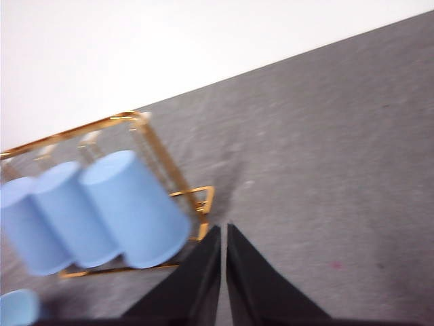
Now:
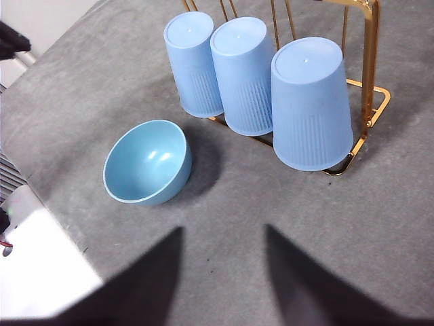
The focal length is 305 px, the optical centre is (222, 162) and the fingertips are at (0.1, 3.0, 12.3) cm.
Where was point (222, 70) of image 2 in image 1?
[50, 207]
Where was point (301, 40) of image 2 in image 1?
[104, 157]
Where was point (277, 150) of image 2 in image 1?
[132, 259]
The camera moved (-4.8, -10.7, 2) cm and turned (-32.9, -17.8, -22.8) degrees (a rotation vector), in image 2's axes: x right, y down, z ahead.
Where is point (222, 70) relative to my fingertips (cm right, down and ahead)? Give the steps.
In image 1: (50, 207)
Lens distortion: small
With the camera's turn undone = (50, 207) rotated by (32.9, 17.8, 22.8) degrees = (177, -24)
Parallax in y = -24 - 70 = -94 px
Pixels from centre = -24 - 162 = -186 px
Depth = (focal length * move down - pixels from centre * move ahead) / parallax = (305 * (-10.7) - (-186) * 2) / (-94) = (-3263.5 - (-372)) / (-94) = -2891.5 / (-94) = 30.8 cm
Right of the camera ~ 0.0 cm
Down from the camera ~ -9.1 cm
From the fingertips = (right, down, depth) - fingertips = (0.0, -9.1, 30.8) - (0.1, 3.0, 12.3) = (-0.1, -12.1, 18.5) cm
Would the fingertips close on that exact spot? no
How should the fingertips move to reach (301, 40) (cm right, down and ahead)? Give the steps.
In image 1: (104, 157)
Lens distortion: small
With the camera's turn undone = (104, 157) rotated by (32.9, 17.8, 22.8) degrees = (242, -69)
Parallax in y = -69 - 40 = -109 px
Pixels from centre = -69 - 162 = -231 px
Depth = (focal length * move down - pixels from centre * move ahead) / parallax = (305 * (-10.7) - (-231) * 2) / (-109) = (-3263.5 - (-462)) / (-109) = -2801.5 / (-109) = 25.7 cm
Right of the camera = (x - centre x) * depth / focal length = (301 - 222) * 25.7 / 305 = 6.7 cm
Down from the camera = (y - centre y) * depth / focal length = (40 - 162) * 25.7 / 305 = -10.3 cm
From the fingertips = (right, down, depth) - fingertips = (6.7, -10.3, 25.7) - (0.1, 3.0, 12.3) = (6.6, -13.3, 13.4) cm
Would the fingertips close on that exact spot? no
